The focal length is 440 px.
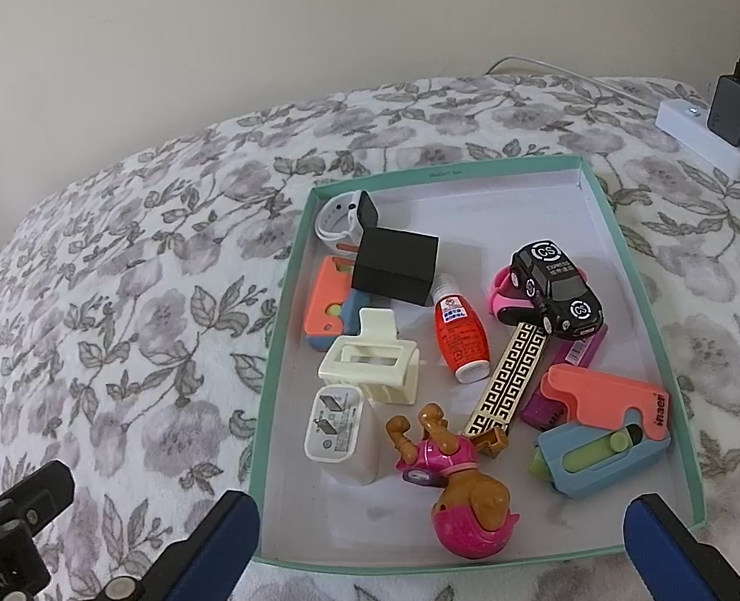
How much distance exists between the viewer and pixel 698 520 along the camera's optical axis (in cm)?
14.5

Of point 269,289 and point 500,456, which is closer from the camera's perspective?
point 500,456

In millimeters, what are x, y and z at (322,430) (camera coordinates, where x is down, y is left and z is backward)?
(64, 25, -213)

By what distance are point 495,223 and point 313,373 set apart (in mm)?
178

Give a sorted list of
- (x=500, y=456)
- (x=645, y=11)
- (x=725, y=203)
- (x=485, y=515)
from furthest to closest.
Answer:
1. (x=645, y=11)
2. (x=725, y=203)
3. (x=500, y=456)
4. (x=485, y=515)

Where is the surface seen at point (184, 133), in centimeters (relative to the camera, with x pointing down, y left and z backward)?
(-29.6, 32.8, -68.4)

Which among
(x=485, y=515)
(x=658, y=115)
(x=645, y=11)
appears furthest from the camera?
(x=645, y=11)

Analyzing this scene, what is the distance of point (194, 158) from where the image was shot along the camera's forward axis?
57.6 centimetres

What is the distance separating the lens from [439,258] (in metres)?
0.323

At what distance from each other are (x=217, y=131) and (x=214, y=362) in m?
0.439

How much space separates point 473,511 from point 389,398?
0.090 m

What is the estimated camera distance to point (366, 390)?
0.249 m

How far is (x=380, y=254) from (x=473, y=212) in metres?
0.106

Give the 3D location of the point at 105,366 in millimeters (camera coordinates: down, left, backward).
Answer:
(51, 253, -361)

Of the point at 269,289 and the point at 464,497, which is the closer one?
the point at 464,497

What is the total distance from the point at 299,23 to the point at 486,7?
25.2cm

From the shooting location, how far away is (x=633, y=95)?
0.415 metres

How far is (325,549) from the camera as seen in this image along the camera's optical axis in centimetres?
21.3

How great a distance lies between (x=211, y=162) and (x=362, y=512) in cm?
49.3

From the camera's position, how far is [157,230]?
0.481 meters

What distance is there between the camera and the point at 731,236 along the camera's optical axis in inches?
10.73

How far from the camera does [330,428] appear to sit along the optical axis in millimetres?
212
